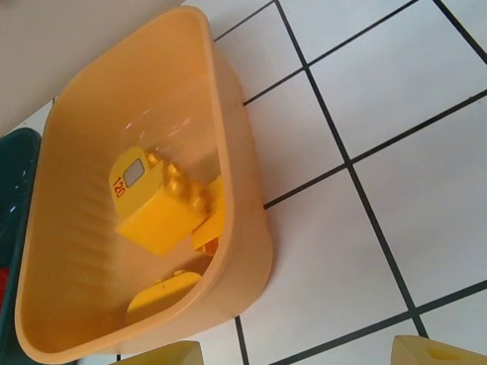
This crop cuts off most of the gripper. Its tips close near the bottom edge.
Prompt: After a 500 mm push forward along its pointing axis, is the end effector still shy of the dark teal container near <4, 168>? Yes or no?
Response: no

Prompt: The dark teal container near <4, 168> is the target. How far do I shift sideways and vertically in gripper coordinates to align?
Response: Move 27.1 cm left and 5.1 cm down.

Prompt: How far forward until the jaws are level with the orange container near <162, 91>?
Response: Looks like 29.1 cm.

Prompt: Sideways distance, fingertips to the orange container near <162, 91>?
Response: My estimate is 11.3 cm left.

